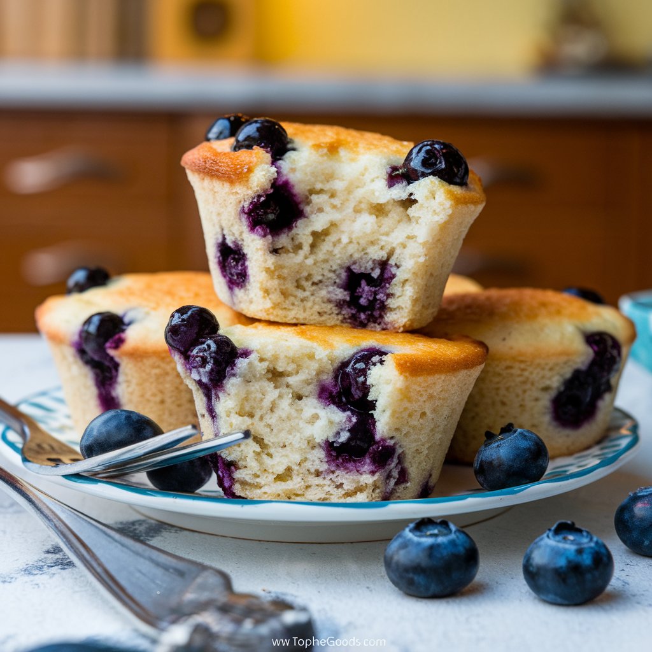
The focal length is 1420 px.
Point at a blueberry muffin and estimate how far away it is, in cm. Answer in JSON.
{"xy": [325, 405], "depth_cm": 30.5}
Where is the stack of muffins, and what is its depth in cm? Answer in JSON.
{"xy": [333, 321], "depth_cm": 33.5}
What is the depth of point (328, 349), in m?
0.303
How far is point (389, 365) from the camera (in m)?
0.298
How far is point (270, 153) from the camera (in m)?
0.322
